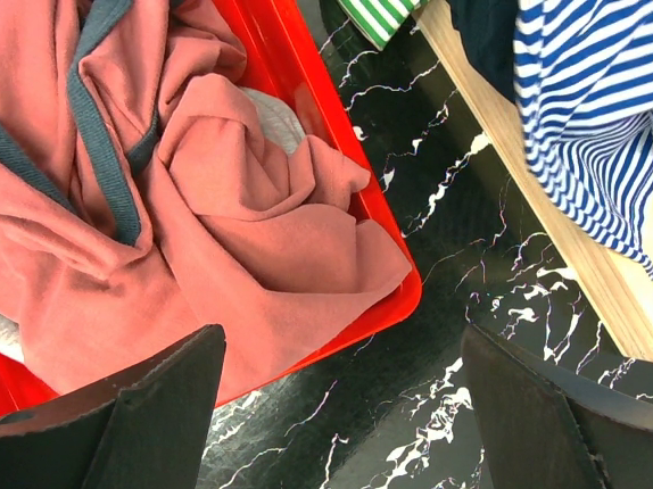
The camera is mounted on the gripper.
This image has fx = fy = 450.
> Sideways, where's the striped cloth at pixel 377,19 compared to the fingertips?
1) right: 2.3 centimetres 2) left: 2.3 centimetres
1
> Where does the fabric at pixel 232,232 sit laterally compared with the fingertips?
1) right: 5.0 centimetres 2) left: 5.0 centimetres
2
> Tell me the sideways distance I'd have to cover to line up with the red tray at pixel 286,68.
1) left: 3.6 centimetres 2) right: 3.6 centimetres
1
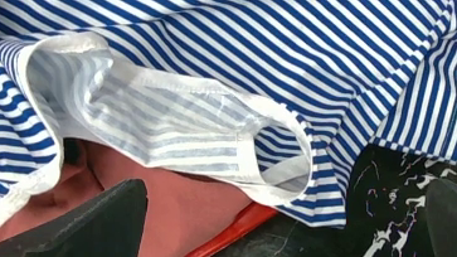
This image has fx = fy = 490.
> Sideways, where's the striped cloth at pixel 239,45 compared to the fingertips?
1) right: 3.4 centimetres 2) left: 3.4 centimetres
2
